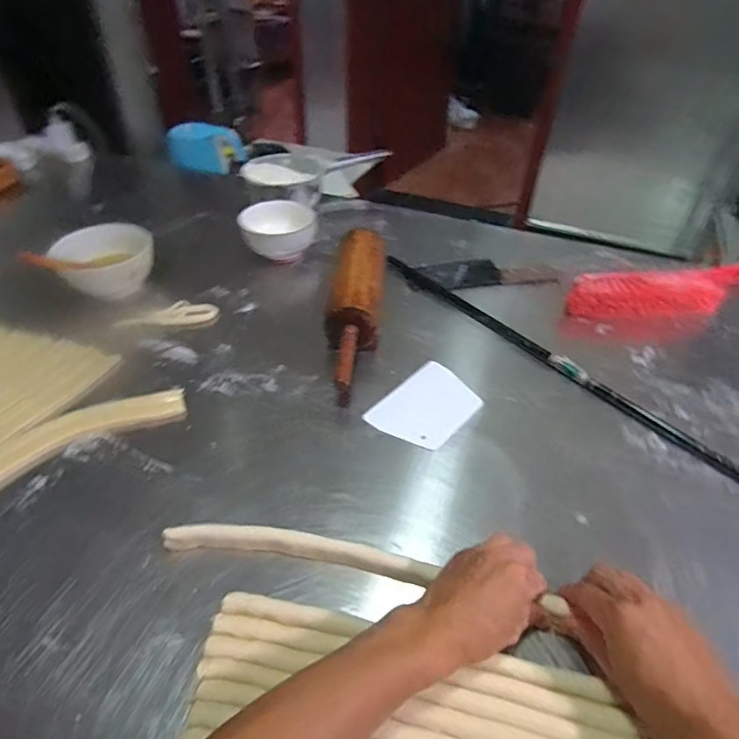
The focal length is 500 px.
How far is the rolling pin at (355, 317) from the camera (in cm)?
77.1
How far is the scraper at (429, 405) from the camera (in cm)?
67.2
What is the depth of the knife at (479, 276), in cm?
90.8
